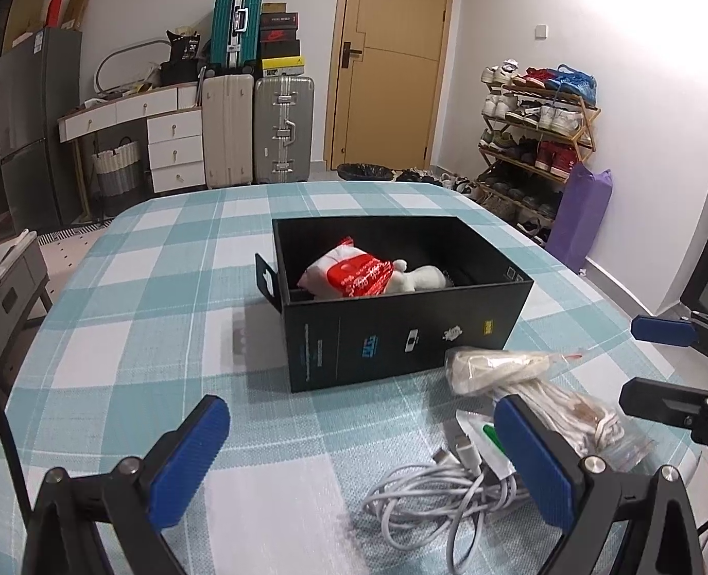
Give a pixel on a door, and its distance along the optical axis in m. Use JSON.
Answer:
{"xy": [391, 61], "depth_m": 1.972}

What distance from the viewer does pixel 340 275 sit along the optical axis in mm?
231

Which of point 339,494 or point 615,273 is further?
point 615,273

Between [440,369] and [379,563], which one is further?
[440,369]

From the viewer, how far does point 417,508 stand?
0.14m

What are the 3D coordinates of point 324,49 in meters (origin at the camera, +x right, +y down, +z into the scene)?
(-0.226, -1.715, 1.797)

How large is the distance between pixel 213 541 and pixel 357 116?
8.309 ft

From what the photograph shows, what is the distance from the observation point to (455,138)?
2.26m

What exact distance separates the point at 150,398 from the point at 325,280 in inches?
6.12

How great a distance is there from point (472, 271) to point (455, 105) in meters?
2.50

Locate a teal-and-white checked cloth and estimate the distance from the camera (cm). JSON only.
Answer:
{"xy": [159, 293], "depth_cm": 27.5}

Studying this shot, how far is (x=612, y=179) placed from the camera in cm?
108.0

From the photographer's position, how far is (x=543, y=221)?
1371 millimetres

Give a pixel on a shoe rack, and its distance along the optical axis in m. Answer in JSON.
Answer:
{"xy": [540, 128], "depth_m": 1.199}

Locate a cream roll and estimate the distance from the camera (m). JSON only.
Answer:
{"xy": [494, 367], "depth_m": 0.169}

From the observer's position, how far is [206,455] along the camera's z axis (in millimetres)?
83

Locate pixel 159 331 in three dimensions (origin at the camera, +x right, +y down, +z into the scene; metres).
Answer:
(-0.167, 0.035, 0.233)

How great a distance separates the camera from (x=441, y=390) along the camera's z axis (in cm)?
21.1

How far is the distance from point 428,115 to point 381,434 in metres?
2.71

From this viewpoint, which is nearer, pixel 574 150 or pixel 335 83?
pixel 574 150

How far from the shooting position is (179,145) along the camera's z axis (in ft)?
4.96

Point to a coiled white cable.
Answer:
[437, 499]

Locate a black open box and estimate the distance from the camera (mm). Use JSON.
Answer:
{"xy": [406, 344], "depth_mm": 202}
